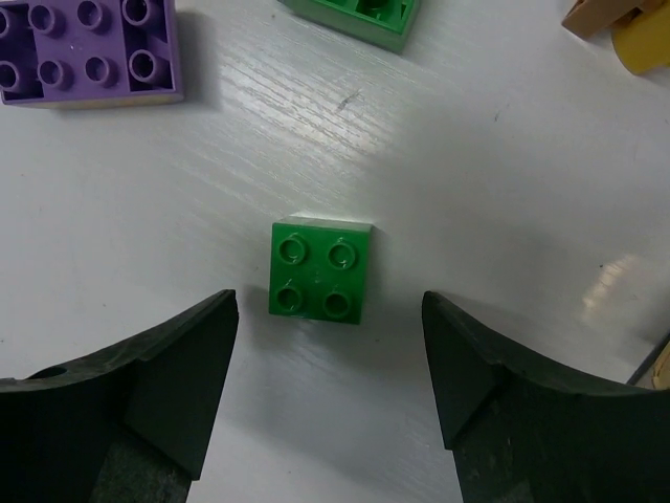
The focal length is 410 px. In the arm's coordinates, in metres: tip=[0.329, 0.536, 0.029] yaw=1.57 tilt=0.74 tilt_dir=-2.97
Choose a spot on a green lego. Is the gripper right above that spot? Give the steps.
Green lego: at (319, 256)
Spot straight below the gripper: (328, 301)
Gap right in the picture ≈ -0.002 m
Gap up in the picture ≈ 0.017 m
Picture right, in the arm's axes = (cos(yaw), sin(yaw)) = (cos(1.57), sin(1.57)) = (0.001, 1.000)
Picture up, in the arm's axes = (-sin(yaw), cos(yaw)) = (-1.000, 0.001)
Move = gap right * picture right + gap up * picture up = -0.002 * (0.001, 1.000) + 0.017 * (-1.000, 0.001) = (-0.017, -0.002) m
New position = tip + move = (0.329, 0.536) + (-0.017, -0.002) = (0.312, 0.534) m
Distance to move = sqrt((-0.017)^2 + (-0.002)^2) = 0.017 m
Lined up (within 0.02 m)? 0.017 < 0.02, so yes
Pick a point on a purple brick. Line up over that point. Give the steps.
Purple brick: at (70, 52)
Spot straight below the gripper: (328, 301)
Gap right in the picture ≈ -0.079 m
Gap up in the picture ≈ 0.083 m
Picture right, in the arm's axes = (cos(yaw), sin(yaw)) = (cos(1.57), sin(1.57)) = (0.001, 1.000)
Picture up, in the arm's axes = (-sin(yaw), cos(yaw)) = (-1.000, 0.001)
Move = gap right * picture right + gap up * picture up = -0.079 * (0.001, 1.000) + 0.083 * (-1.000, 0.001) = (-0.083, -0.079) m
New position = tip + move = (0.329, 0.536) + (-0.083, -0.079) = (0.246, 0.457) m
Distance to move = sqrt((-0.083)^2 + (-0.079)^2) = 0.115 m
Lined up to begin with (within 0.02 m)? 0.115 >= 0.02, so no
